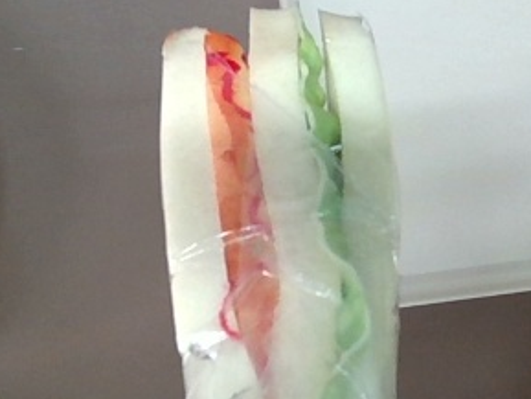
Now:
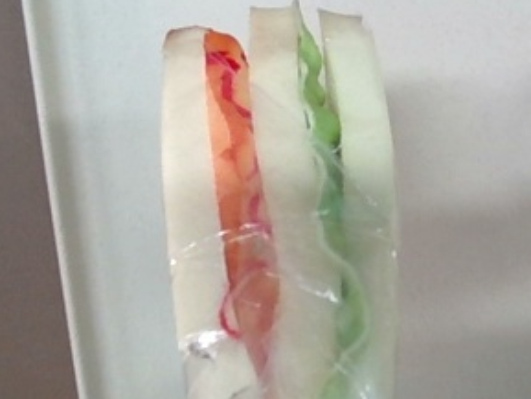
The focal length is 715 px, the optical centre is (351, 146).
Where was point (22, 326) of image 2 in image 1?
hidden
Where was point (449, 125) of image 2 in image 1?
[526, 82]
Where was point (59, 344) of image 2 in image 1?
hidden
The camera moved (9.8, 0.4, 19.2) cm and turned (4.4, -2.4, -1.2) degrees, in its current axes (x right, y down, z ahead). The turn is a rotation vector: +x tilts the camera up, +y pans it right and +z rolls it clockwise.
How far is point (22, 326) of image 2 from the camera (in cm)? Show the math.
Match in image 1: hidden, so can't triangulate
Depth ≈ 28.2 cm
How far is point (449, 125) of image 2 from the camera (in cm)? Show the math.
Match in image 1: (526, 82)
Lens distortion: small
Without the rotation = (526, 82) rotated by (-4.4, 2.4, 1.2) degrees = (558, 141)
Disparity in x = 558 − 449 = 109 px
Pixels from centre = 558 − 351 = 207 px
Depth = (focal length × move right − pixels from centre × move ahead) ÷ disparity = (715 × 9.8 − 207 × 19.2) ÷ 109 = (7007 − 3974.4) ÷ 109 = 3032.6 ÷ 109 = 27.8 cm
